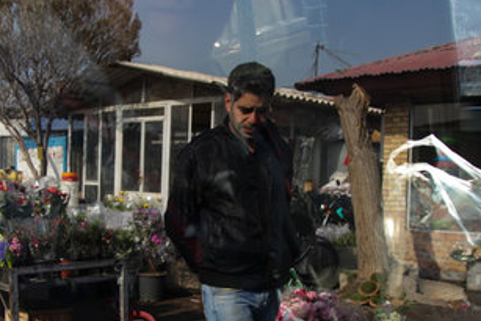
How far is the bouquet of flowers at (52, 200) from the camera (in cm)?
510.9
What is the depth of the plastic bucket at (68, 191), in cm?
567.6
